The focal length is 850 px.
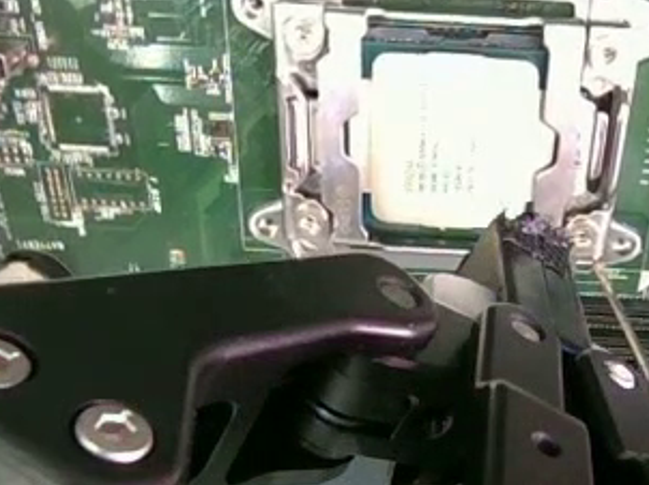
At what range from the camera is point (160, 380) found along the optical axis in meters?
0.08

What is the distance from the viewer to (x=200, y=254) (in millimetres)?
238

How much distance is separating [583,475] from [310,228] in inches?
5.68

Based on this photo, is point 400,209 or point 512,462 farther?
point 400,209

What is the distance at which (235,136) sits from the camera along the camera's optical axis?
221 mm

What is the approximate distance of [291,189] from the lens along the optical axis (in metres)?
0.22

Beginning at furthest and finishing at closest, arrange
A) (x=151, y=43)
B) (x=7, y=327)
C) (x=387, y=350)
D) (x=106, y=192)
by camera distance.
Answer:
(x=106, y=192) > (x=151, y=43) > (x=387, y=350) > (x=7, y=327)

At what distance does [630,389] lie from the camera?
0.12 metres

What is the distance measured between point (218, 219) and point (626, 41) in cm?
11.2

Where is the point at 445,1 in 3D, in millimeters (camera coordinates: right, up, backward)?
(28, 54, -194)

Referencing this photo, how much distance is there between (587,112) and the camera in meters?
0.20

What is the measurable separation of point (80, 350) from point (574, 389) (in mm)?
69

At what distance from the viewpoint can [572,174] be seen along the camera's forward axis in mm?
203

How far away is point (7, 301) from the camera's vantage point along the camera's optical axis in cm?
8.4

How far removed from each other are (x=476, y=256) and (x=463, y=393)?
2.11 inches

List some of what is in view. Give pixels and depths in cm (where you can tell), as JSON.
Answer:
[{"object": "thin wire lever", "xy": [630, 329]}, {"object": "green motherboard", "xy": [69, 119], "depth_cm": 22.6}, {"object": "cpu cover", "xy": [329, 119], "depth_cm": 20.7}]

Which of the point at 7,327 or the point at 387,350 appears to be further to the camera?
the point at 387,350

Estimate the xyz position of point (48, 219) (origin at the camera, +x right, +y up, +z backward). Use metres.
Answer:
(-0.072, 0.005, -0.241)
